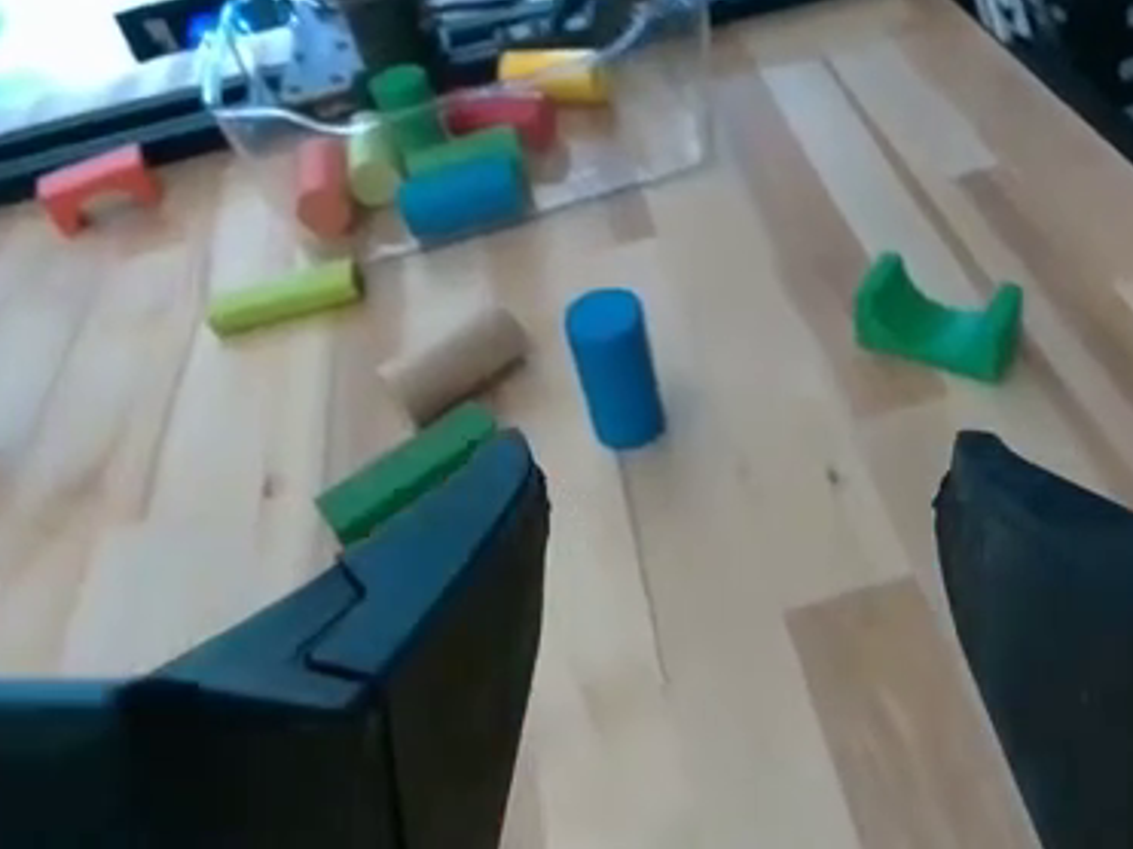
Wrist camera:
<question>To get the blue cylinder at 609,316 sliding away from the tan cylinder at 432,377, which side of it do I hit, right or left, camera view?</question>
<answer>Left</answer>
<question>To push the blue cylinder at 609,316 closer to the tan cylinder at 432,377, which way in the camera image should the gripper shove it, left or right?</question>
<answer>Left</answer>
